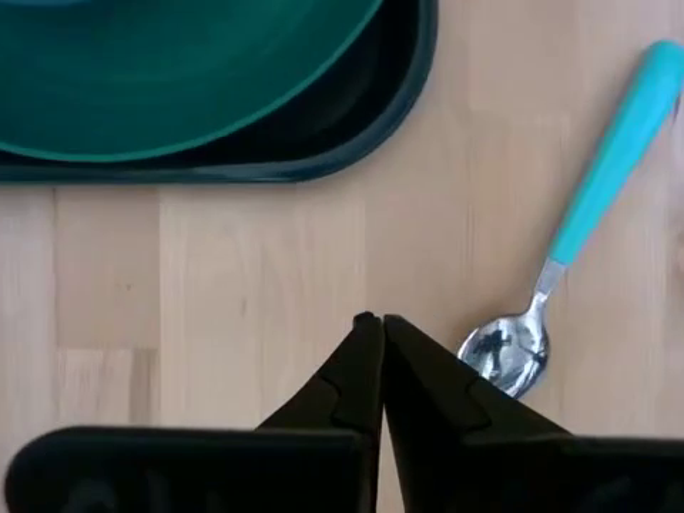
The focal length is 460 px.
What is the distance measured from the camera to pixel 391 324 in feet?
0.335

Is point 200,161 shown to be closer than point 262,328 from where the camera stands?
Yes

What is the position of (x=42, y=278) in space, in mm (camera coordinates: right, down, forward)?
(-133, 10, 198)

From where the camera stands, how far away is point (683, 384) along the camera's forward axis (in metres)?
0.221

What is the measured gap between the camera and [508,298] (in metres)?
0.215

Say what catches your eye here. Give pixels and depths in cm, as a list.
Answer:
- teal-handled spoon (604,157): 20.9 cm

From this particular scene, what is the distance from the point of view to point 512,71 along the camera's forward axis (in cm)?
21.9

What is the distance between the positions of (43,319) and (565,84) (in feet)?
0.859

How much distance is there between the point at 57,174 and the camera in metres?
0.186

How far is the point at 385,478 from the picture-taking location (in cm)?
20.8

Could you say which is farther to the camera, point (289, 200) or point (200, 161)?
point (289, 200)

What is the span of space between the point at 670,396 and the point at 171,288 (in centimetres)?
23.7

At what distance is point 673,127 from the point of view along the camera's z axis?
22.5 cm

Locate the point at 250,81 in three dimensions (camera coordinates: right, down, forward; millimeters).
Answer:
(-37, -71, 186)

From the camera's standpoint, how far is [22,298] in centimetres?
19.7

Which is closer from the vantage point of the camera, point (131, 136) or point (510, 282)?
point (131, 136)

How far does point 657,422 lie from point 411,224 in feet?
0.488

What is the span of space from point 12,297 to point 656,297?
295mm
